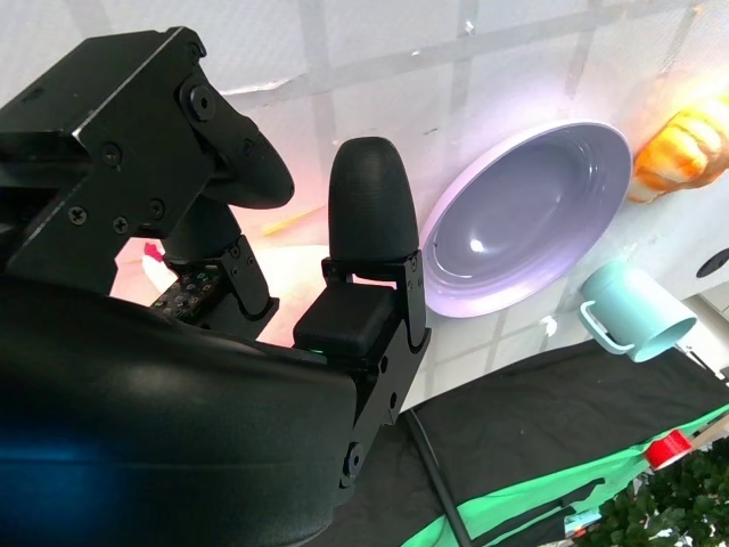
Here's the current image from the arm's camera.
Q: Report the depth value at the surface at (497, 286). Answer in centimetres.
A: About 41.6 centimetres from the camera.
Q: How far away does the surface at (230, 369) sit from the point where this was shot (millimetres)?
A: 68 millimetres or so.
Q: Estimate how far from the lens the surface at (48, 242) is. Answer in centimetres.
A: Estimated at 6.2 centimetres.
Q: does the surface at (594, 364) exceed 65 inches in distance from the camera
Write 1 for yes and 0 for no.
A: 0
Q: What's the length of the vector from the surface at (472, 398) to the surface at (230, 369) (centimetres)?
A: They're about 82.8 centimetres apart.
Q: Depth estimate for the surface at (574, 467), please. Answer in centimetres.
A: 79.5 centimetres from the camera.
